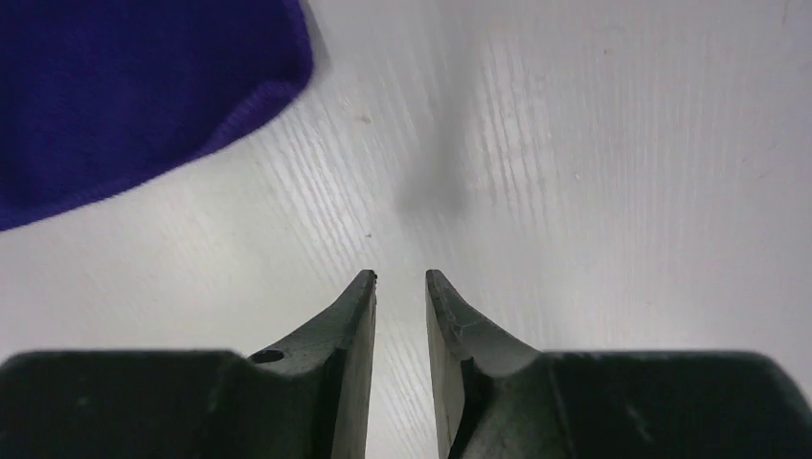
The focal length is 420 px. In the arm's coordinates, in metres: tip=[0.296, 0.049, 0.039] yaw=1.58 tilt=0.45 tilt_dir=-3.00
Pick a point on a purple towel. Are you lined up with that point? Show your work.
Purple towel: pixel (142, 80)
Going straight down, the gripper lands at: (405, 237)
Offset right in the picture ≈ -0.098 m
Offset up in the picture ≈ 0.065 m
Picture right, in the arm's axes = (cos(yaw), sin(yaw)) = (cos(1.58), sin(1.58)) = (-0.009, 1.000)
Picture up, in the arm's axes = (-sin(yaw), cos(yaw)) = (-1.000, -0.009)
Move = offset right × picture right + offset up × picture up = -0.098 × (-0.009, 1.000) + 0.065 × (-1.000, -0.009) = (-0.064, -0.099) m
Goal = tip + move = (0.296, 0.049) + (-0.064, -0.099) = (0.232, -0.050) m
Length of the move = √((-0.064)² + (-0.099)²) = 0.118 m
Lined up (within 0.02 m)? 0.118 ≥ 0.02, so no
